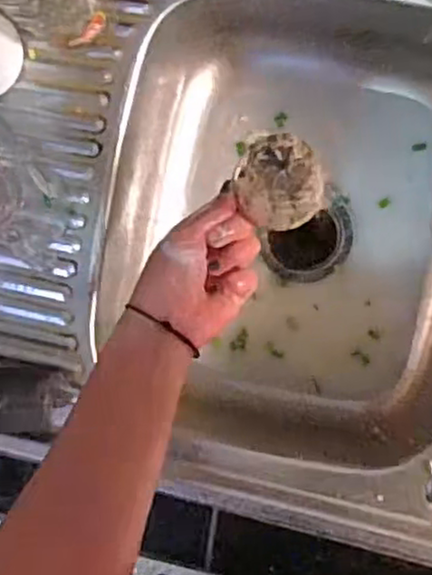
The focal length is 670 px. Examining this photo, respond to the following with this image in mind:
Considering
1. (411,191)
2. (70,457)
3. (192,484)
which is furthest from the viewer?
(411,191)

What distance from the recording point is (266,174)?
17.46 inches

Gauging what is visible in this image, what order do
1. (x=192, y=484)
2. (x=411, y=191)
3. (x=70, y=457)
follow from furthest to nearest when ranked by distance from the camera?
1. (x=411, y=191)
2. (x=192, y=484)
3. (x=70, y=457)

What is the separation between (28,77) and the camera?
2.033 feet

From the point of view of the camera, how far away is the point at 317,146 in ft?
2.36

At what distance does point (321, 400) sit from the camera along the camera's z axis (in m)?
0.71

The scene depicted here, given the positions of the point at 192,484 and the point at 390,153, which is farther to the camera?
the point at 390,153

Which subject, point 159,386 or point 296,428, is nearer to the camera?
point 159,386

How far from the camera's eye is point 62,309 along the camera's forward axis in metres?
0.62

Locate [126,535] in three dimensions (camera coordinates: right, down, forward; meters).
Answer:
(-0.054, 0.151, 0.421)

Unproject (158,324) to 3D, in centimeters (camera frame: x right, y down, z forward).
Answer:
(-3.9, 2.4, 46.2)

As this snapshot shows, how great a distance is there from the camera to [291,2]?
0.66 m

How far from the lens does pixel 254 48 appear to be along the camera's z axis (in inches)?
27.31

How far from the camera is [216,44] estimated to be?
0.69 meters

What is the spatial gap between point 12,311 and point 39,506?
269mm

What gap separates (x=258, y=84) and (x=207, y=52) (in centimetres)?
6.4

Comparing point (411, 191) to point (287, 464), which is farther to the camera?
point (411, 191)

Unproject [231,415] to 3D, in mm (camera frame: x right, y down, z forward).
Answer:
(16, 133, 713)

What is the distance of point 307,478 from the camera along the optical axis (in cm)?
58.8

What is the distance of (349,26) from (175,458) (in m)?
0.45

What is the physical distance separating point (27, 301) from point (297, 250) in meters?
0.28

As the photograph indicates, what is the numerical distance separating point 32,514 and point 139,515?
0.07 metres

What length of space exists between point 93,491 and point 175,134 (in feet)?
1.33
